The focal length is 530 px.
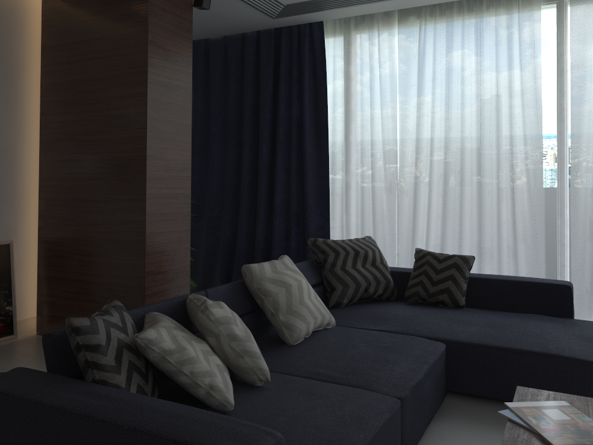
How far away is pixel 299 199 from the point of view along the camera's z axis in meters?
4.83

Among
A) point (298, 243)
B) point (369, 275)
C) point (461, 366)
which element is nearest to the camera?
point (461, 366)

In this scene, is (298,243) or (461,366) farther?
(298,243)

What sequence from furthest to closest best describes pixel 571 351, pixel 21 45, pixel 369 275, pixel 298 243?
pixel 298 243 → pixel 21 45 → pixel 369 275 → pixel 571 351

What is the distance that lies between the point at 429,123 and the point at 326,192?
1056 millimetres

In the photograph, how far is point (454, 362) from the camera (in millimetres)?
2819

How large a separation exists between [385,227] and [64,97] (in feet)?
8.85

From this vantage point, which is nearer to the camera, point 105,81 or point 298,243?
point 105,81

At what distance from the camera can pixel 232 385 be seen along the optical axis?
212 cm

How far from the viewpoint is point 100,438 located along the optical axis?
4.57ft

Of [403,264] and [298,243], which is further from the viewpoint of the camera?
[298,243]

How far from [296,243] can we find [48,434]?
344 cm

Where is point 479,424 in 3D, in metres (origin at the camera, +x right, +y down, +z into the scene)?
(0.84, 0.93, 2.54)

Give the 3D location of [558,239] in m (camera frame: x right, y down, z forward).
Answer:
(1.95, 0.13, 3.97)

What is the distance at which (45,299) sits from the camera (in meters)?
3.94

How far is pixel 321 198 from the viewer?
15.4 feet

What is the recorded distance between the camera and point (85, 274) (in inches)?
147

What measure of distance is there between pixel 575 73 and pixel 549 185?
84 centimetres

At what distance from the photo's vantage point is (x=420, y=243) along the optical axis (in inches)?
173

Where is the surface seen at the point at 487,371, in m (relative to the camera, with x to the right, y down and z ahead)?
(0.96, 0.74, 2.74)

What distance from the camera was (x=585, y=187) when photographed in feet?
12.4

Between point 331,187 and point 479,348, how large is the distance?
88.2 inches

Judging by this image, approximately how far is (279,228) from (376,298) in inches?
57.3
